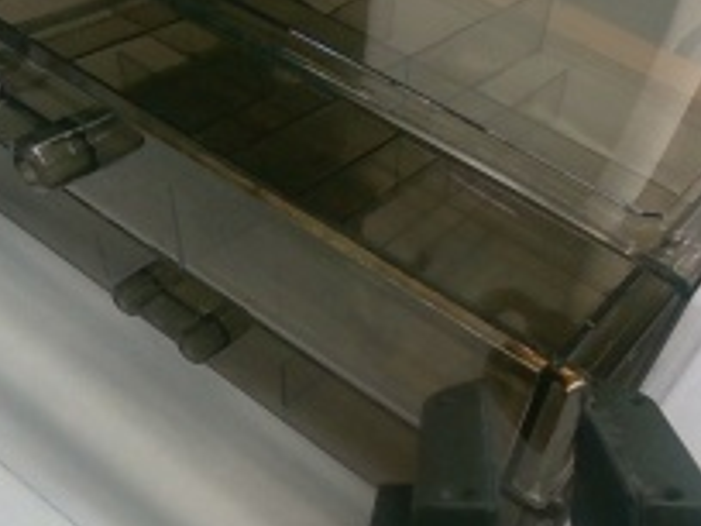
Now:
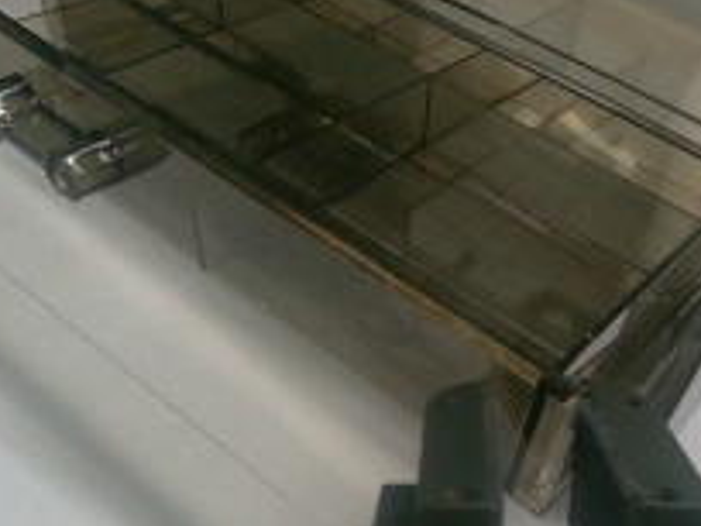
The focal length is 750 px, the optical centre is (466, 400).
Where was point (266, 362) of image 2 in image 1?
[142, 428]
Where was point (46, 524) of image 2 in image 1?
out of view
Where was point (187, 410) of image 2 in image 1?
[46, 489]
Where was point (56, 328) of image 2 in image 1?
out of view
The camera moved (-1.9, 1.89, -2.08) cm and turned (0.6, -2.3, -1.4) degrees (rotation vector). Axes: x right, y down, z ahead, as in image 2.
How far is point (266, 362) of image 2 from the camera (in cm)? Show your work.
In image 1: (142, 428)
Lens distortion: small
With the camera's turn undone = (142, 428) rotated by (-0.6, 2.3, 1.4) degrees = (176, 428)
Parallax in x = 176 - 266 = -90 px
Pixels from centre = 176 - 466 = -290 px
Depth = (focal length * move right - pixels from centre * move ahead) / parallax = (750 * (-1.9) - (-290) * (-2.08)) / (-90) = (-1425 - 603.2) / (-90) = -2028.2 / (-90) = 22.5 cm
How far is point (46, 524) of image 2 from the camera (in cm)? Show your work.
In image 1: out of view, so can't triangulate
Depth: about 18.4 cm
